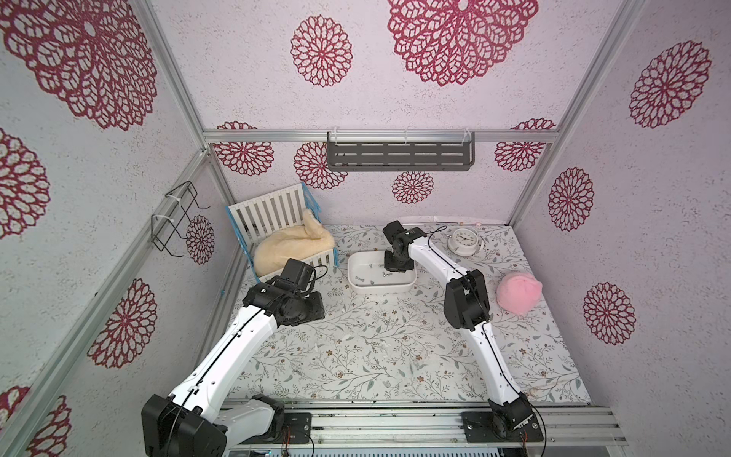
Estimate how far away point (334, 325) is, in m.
0.95
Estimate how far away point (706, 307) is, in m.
0.57
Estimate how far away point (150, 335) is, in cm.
74.8
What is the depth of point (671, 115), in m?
0.62
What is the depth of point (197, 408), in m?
0.40
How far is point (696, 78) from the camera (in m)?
0.58
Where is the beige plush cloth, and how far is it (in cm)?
(275, 248), 103.6 cm
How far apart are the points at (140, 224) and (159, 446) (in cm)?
53.5
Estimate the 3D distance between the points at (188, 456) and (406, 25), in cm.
100.3
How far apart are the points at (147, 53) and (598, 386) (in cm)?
152.4
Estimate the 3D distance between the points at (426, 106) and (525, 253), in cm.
70.6
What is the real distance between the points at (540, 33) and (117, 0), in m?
1.03
